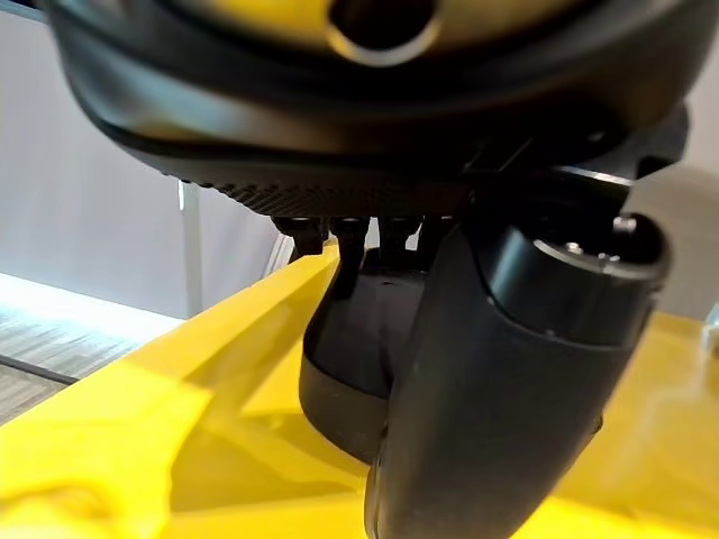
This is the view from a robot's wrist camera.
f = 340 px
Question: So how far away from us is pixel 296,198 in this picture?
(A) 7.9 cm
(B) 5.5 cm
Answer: (A) 7.9 cm

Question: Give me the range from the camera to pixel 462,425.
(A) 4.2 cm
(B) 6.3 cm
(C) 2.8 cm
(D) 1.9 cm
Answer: (B) 6.3 cm

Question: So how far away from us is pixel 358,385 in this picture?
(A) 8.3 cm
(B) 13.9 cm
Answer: (B) 13.9 cm

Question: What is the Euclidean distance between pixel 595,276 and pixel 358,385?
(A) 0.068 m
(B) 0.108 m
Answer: (B) 0.108 m

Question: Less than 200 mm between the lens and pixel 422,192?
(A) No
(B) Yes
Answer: (B) Yes

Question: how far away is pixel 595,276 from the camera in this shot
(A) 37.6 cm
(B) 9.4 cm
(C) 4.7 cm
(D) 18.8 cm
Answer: (C) 4.7 cm

